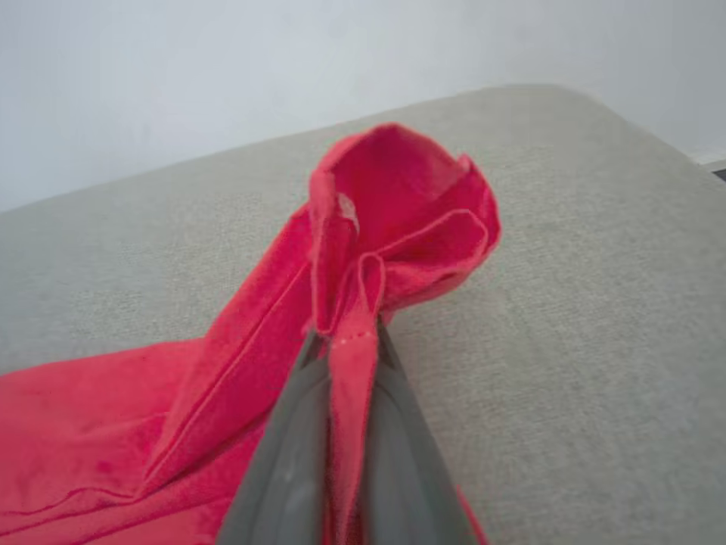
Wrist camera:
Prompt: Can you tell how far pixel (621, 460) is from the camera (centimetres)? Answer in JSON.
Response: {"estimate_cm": 12.7}

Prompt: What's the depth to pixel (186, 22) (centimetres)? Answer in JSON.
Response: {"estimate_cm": 42.6}

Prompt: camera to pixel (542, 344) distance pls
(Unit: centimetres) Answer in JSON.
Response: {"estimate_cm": 16.5}

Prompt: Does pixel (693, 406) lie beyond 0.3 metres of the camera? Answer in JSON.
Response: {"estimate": false}

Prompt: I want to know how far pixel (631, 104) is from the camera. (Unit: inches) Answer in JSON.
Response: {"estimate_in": 21.5}

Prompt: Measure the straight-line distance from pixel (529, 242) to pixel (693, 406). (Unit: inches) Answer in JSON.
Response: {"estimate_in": 4.3}

